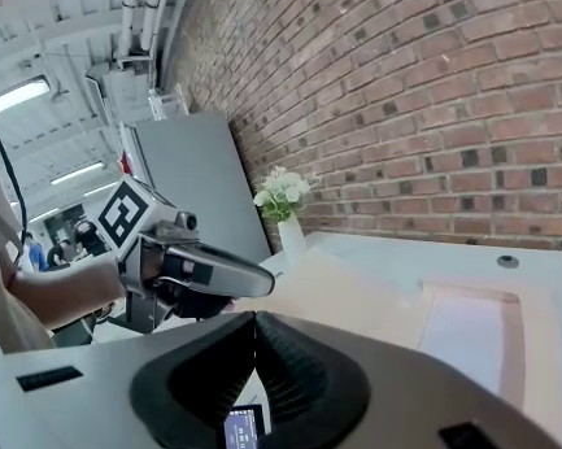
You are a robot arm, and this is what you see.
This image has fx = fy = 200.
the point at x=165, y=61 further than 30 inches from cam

Yes

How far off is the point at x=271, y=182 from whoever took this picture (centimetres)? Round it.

It's about 53 centimetres away.

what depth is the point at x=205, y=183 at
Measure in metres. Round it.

Depth: 0.96 metres.

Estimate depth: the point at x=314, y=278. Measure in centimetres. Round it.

It's roughly 45 centimetres from the lens.

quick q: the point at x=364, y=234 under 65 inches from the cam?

Yes

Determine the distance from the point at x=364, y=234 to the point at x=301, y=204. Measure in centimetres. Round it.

roughly 34 centimetres

